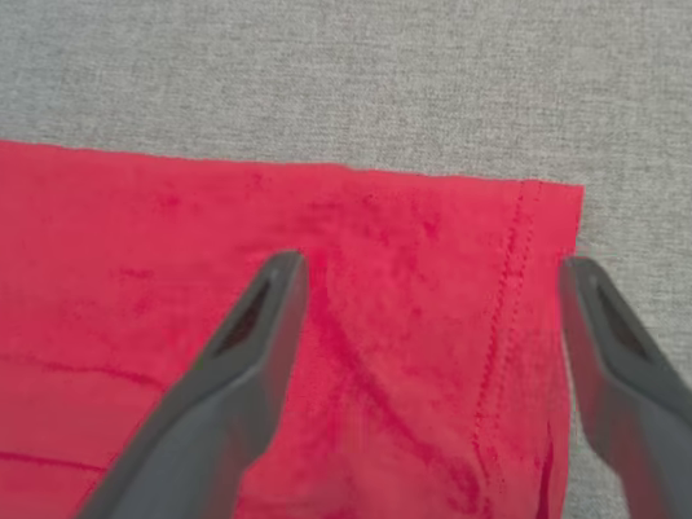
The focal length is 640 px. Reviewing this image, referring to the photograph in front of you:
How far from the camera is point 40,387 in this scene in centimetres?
19.8

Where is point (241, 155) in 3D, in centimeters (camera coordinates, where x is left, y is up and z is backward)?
(3.4, 3.4, -20.7)

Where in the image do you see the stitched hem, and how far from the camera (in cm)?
(527, 304), 16.8 cm

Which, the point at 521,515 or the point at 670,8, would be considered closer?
the point at 521,515

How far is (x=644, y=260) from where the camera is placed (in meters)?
0.17

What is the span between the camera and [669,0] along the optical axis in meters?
0.18

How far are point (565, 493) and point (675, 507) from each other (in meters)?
0.11

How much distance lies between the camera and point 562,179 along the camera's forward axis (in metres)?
0.18

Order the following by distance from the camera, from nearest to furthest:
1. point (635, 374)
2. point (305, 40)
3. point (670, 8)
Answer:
point (635, 374) < point (670, 8) < point (305, 40)

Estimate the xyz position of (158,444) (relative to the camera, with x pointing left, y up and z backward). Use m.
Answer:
(0.020, -0.020, -0.073)

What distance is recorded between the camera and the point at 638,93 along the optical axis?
0.18m

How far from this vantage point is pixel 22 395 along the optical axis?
0.20m

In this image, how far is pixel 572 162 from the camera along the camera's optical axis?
18.0cm

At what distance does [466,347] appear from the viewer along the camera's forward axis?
0.557 ft

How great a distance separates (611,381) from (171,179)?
0.530 feet

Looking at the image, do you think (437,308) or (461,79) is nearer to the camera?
(437,308)

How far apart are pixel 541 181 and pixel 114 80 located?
0.15 meters

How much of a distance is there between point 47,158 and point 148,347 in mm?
79
